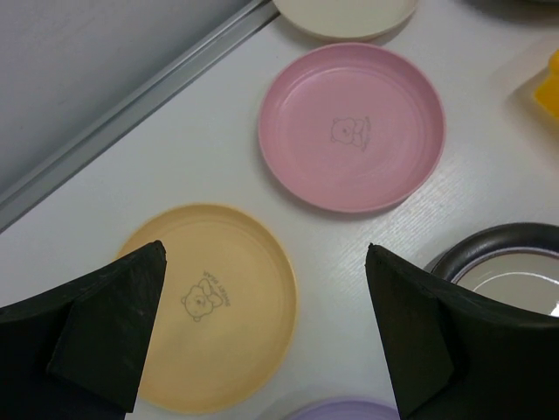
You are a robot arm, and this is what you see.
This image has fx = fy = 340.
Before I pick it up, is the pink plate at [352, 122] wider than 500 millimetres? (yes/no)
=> No.
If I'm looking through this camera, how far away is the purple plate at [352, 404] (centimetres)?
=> The camera is 30.7 centimetres from the purple plate at [352, 404].
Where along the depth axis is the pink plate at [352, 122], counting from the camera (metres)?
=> Estimated at 0.387 metres.
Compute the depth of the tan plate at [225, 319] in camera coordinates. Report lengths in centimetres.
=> Looks like 34.4 centimetres.
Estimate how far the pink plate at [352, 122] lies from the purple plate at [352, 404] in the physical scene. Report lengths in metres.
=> Roughly 0.287 metres.
